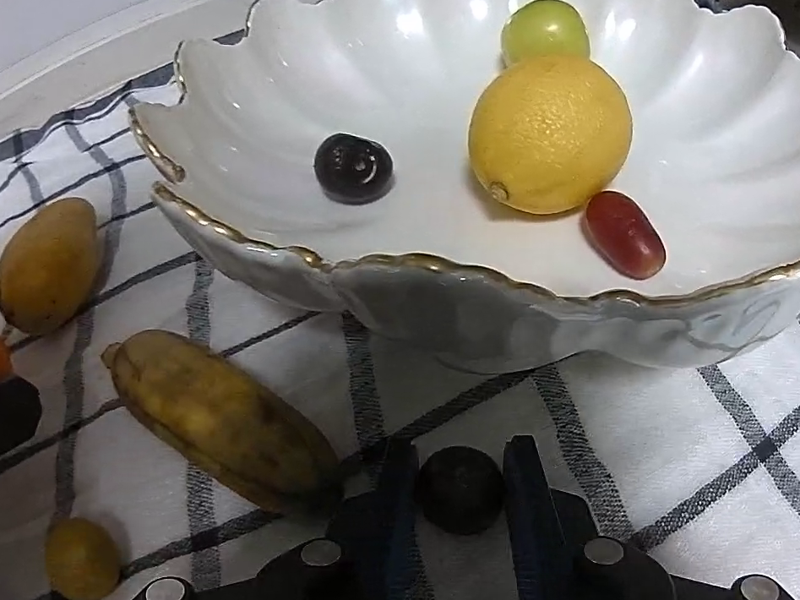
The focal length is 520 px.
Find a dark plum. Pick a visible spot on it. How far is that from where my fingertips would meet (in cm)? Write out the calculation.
Where the fingertips would meet: at (463, 459), depth ≈ 12.9 cm
Dark plum: at (355, 166), depth ≈ 18.0 cm
Ahead = object depth − fingertip depth = 18.0 − 12.9 = 5.1 cm
Right of the fingertips ≈ -3.9 cm
Down from the fingertips ≈ -9.0 cm
Distance = √(ahead² + right² + down²) = √(5.1² + (-3.9)² + (-9.0)²) = 11.1 cm
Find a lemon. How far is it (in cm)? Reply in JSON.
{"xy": [549, 136], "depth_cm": 15.1}
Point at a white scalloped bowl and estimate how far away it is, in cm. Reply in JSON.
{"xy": [366, 291], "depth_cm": 8.6}
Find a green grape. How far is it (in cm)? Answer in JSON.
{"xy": [544, 26], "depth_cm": 22.8}
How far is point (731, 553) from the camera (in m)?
0.111
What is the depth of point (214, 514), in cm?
12.2
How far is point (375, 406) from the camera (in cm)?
14.4
